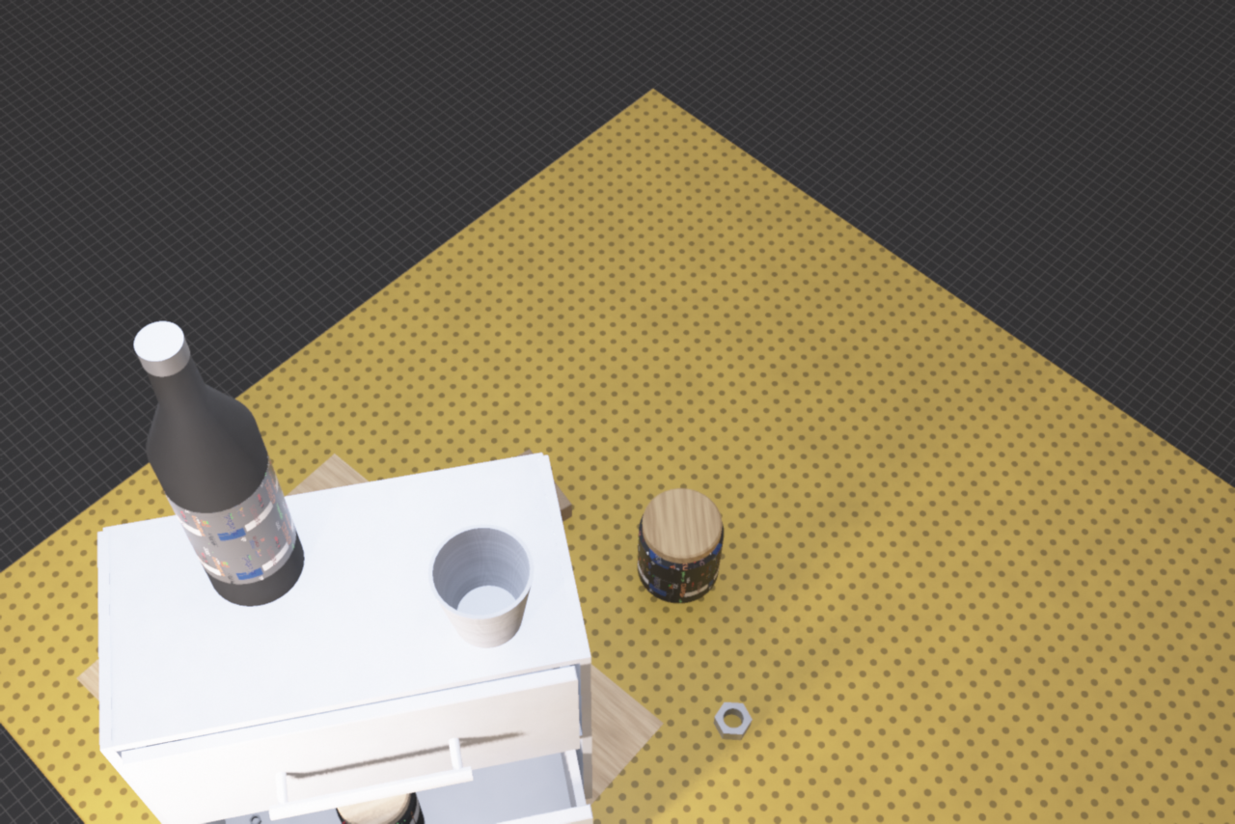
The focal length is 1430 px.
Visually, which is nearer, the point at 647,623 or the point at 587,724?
the point at 587,724

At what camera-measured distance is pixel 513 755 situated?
1204mm

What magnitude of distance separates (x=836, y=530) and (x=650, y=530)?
236 mm

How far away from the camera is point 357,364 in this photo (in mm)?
1656

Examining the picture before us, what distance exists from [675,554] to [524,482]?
0.278 meters

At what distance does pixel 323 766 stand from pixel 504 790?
0.907 feet

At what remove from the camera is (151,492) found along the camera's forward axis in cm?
155.9

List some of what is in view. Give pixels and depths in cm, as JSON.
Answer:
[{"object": "nut", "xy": [735, 711], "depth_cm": 141.8}]

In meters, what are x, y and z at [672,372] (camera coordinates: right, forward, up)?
(0.064, 1.654, 0.045)

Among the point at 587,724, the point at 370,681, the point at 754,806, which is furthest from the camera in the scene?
the point at 754,806

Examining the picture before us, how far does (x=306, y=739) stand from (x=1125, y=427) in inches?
39.38

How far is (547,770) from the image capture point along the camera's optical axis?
4.532ft

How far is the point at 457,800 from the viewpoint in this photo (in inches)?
53.72

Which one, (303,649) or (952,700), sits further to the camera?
(952,700)

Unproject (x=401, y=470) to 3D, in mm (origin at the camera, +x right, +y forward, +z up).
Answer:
(-239, 1578, -65)

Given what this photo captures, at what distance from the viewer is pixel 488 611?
1.111 m

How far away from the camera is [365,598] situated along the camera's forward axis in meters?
1.120

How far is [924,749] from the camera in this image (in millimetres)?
1409
